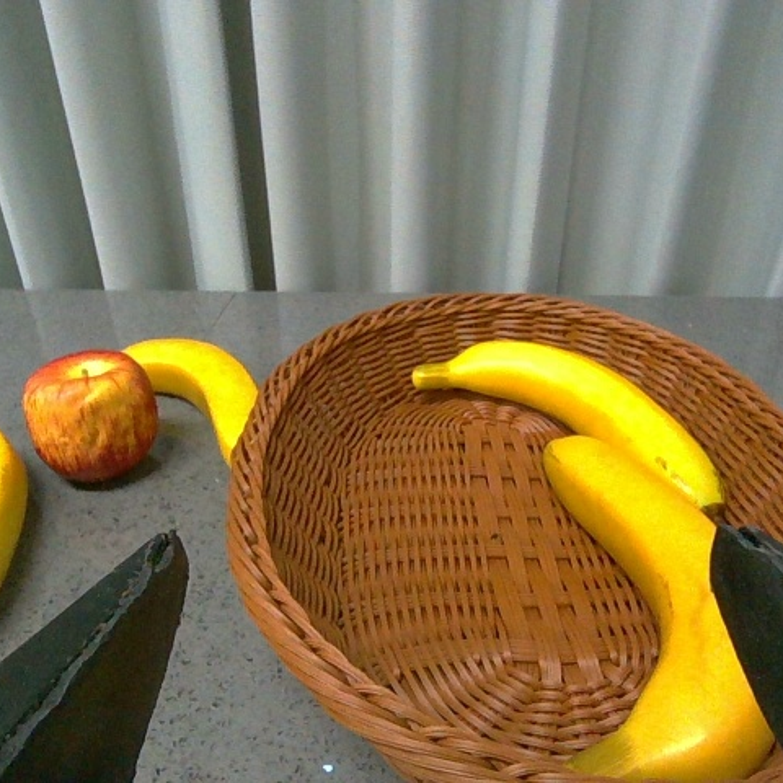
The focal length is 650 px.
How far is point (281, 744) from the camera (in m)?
0.237
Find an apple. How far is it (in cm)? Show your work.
Pixel: (90, 403)
Endpoints: (76, 352), (108, 479)
Apparent span = sqrt((108 - 76)^2 + (479 - 352)^2) = 131 px
Real span ≈ 7.5 cm
Distance from the camera = focal length * real span / apparent span = 650 * 7.5 / 131 = 37.2 cm
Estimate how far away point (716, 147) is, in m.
0.581
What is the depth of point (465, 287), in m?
0.671
